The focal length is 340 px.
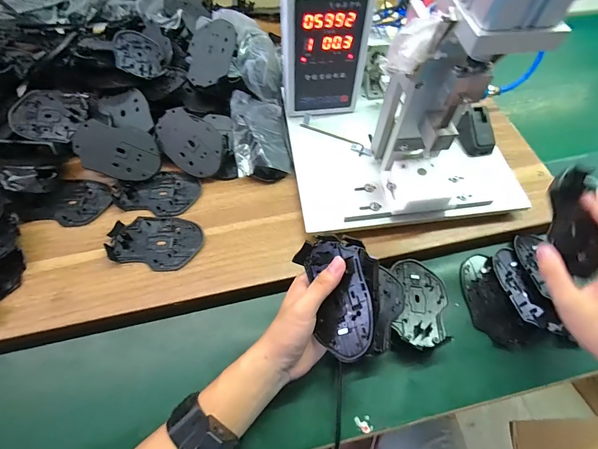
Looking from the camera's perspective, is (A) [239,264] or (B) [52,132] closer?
(A) [239,264]

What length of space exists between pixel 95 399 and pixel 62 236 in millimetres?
205

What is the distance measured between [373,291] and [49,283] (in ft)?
1.244

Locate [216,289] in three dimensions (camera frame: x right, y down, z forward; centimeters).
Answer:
(-10.1, 7.9, 41.4)

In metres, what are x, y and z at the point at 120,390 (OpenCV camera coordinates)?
(-0.209, 0.194, 0.395)

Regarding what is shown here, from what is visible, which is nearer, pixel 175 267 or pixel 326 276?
pixel 326 276

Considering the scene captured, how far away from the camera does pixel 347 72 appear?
18.78 inches

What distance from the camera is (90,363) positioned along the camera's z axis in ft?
1.303

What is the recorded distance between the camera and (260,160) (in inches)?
18.17

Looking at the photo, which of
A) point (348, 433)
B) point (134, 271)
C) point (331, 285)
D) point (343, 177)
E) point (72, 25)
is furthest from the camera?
point (72, 25)

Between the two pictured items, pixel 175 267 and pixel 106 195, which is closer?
pixel 175 267

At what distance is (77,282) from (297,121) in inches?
14.53

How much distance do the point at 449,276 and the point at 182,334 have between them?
0.355m

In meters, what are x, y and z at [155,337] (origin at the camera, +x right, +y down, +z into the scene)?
(-0.173, 0.137, 0.409)

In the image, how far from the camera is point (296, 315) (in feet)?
1.042

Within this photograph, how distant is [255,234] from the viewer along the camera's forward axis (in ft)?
1.480

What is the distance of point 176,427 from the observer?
0.310m

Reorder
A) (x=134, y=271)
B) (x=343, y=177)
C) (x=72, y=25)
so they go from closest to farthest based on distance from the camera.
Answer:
(x=134, y=271) → (x=343, y=177) → (x=72, y=25)

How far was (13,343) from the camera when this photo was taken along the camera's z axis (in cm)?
37.8

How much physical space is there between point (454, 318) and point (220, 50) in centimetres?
50.9

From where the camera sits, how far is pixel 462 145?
0.491 m

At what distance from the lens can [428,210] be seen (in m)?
0.423

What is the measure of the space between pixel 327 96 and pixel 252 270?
0.921 feet
